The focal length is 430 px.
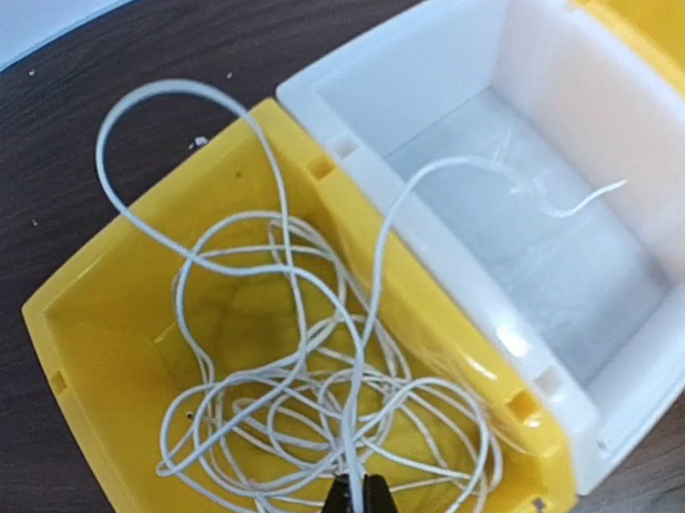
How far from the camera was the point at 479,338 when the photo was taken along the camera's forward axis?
0.108 metres

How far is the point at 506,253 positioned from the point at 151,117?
0.219m

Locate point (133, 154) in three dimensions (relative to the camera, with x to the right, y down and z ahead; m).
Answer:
(-0.127, -0.062, 0.238)

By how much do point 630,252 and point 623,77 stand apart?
0.291 feet

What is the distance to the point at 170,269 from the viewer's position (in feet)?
0.530

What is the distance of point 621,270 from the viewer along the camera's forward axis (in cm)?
17.9

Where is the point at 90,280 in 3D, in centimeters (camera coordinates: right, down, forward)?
(-8.7, 0.8, 13.3)

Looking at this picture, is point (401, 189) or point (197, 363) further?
point (197, 363)

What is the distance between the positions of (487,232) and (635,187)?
2.93 inches

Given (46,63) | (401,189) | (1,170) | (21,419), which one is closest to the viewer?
(401,189)

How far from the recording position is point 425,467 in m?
0.163

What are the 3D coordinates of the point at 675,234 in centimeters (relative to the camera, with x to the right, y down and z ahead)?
(14.9, -1.1, 15.5)

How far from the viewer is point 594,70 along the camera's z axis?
0.144 m

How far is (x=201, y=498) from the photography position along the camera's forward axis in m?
0.136

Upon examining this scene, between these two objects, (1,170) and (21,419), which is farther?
(1,170)

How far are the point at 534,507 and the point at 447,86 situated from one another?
0.181 meters

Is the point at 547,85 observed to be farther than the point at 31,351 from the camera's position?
No

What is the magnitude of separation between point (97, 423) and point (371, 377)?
0.349 ft

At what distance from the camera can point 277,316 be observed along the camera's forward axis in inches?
7.70

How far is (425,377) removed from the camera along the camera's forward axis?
0.168m

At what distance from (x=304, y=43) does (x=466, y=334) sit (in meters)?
0.212

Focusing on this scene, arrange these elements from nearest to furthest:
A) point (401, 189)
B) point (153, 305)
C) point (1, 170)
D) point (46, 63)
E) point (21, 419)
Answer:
1. point (401, 189)
2. point (153, 305)
3. point (21, 419)
4. point (1, 170)
5. point (46, 63)

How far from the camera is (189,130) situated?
0.236 meters
